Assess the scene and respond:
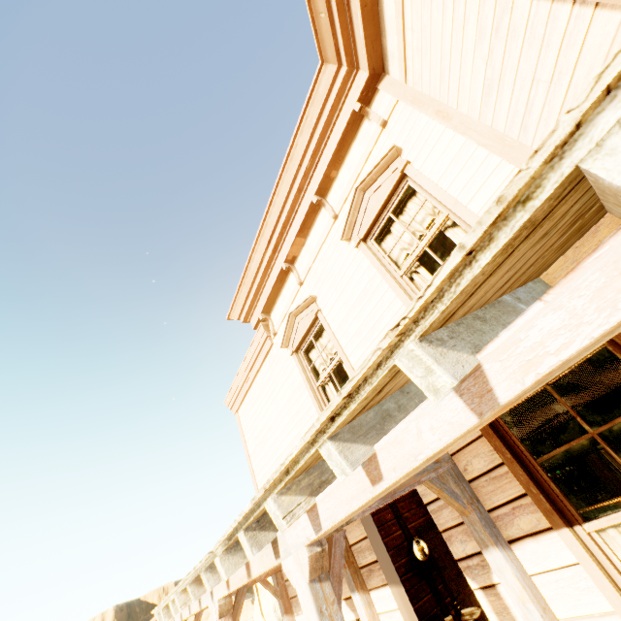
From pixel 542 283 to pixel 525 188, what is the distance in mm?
2222

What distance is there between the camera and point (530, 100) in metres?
2.51

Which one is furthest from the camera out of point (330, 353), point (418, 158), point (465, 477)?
point (330, 353)

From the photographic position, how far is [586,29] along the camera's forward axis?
1946 mm

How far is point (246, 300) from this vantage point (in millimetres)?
6965

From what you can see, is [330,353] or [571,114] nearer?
[571,114]

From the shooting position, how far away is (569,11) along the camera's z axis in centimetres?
198

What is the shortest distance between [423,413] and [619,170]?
98cm

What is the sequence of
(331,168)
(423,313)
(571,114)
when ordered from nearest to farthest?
(571,114), (423,313), (331,168)

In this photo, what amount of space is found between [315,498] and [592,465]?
5.01 m

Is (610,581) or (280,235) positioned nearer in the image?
(610,581)

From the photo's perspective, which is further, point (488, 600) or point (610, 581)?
point (488, 600)

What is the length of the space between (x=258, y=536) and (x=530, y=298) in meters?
2.52

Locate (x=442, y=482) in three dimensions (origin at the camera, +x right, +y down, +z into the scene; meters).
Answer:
(1.30, 1.68, 3.04)

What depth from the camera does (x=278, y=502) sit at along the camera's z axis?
1.81 m

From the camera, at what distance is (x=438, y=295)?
37.2 inches

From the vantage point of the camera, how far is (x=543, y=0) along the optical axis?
208 centimetres

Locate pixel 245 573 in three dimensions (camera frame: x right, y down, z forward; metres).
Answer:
(-0.59, 2.38, 2.81)

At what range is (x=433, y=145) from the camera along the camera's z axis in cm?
352

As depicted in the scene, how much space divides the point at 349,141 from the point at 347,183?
0.63 meters

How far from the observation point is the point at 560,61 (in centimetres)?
217

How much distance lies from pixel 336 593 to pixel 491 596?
1.95 meters

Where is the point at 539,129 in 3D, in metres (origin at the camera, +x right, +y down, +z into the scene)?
(1.89, -1.49, 2.56)
